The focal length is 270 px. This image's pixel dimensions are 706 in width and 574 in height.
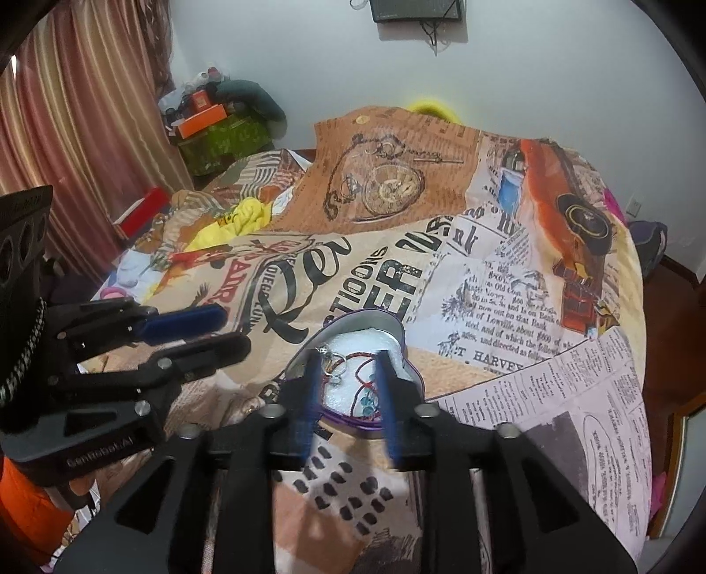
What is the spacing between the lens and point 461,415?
0.180 metres

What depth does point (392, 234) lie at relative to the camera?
12.78 inches

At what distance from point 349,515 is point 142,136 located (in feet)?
6.572

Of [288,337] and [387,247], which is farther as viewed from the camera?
[387,247]

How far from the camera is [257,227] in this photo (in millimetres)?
594

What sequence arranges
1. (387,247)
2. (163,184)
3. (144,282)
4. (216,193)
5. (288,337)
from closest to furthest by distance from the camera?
(288,337) → (387,247) → (144,282) → (216,193) → (163,184)

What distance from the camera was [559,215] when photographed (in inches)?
16.10

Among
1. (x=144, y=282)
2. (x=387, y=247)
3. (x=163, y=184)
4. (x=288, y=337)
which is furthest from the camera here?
(x=163, y=184)

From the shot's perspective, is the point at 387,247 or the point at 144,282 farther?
the point at 144,282

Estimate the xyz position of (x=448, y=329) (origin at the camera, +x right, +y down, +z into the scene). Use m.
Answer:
(0.096, 0.035, 0.237)

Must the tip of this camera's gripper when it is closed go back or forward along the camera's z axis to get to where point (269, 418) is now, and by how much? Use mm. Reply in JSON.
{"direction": "back", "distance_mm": 53}

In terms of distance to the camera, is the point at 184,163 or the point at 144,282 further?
the point at 184,163

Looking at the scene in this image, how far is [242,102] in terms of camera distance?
1209mm

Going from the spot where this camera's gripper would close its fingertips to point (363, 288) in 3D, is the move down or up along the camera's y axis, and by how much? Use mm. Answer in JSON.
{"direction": "up", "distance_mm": 40}

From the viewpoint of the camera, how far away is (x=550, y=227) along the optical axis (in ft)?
1.315

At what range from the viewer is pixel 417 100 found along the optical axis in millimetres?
1058

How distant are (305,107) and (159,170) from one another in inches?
40.18

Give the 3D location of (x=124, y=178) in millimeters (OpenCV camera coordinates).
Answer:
(-1378, -713, 1182)

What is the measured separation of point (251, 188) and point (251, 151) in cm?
75.1

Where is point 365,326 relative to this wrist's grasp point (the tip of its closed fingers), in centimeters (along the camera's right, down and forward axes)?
(1.7, -0.7, 10.4)

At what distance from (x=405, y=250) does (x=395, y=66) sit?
4.076 feet

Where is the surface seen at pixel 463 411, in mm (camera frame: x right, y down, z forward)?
(93, 93, 183)

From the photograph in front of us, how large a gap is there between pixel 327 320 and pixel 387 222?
267 mm

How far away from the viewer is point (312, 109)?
132.2cm

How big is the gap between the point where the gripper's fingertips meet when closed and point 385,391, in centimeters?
3.8

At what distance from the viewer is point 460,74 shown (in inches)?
33.69

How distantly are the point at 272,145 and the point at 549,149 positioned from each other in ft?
5.482
